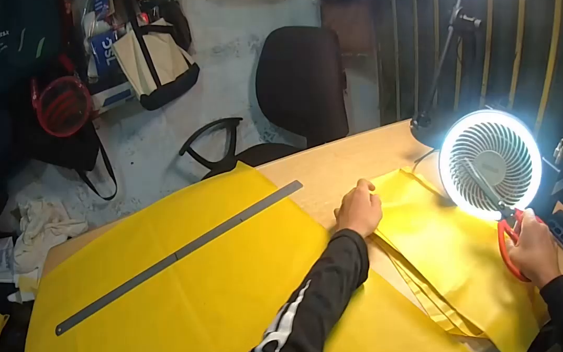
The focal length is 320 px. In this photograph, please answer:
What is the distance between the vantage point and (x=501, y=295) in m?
0.367

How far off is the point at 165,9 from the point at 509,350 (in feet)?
4.280

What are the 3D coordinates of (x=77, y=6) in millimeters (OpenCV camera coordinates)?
(-729, -632, 865)

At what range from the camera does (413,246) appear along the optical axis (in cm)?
48.6

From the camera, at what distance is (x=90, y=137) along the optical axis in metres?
1.156

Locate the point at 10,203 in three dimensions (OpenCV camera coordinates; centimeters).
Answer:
(-136.5, 8.3, 118.2)

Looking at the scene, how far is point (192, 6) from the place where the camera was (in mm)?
1069

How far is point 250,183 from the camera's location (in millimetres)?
722

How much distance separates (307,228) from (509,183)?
1.217 feet

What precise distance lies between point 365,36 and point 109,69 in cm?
96.9

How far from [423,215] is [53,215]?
1.563 m

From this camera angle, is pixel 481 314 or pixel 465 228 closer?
pixel 481 314

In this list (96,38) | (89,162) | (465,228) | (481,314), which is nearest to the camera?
(481,314)

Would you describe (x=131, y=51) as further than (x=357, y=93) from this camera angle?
No

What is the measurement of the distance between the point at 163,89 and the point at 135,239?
0.610m

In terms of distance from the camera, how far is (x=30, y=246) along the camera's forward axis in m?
1.134

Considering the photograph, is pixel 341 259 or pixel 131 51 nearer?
pixel 341 259

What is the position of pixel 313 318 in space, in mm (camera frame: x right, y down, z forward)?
(33, 152, 318)

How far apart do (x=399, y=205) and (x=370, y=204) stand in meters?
0.095

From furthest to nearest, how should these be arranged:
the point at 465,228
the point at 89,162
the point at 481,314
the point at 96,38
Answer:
the point at 89,162 > the point at 96,38 > the point at 465,228 > the point at 481,314

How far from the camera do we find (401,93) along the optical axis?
124.2cm

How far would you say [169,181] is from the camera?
4.903ft

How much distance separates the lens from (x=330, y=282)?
1.189 ft
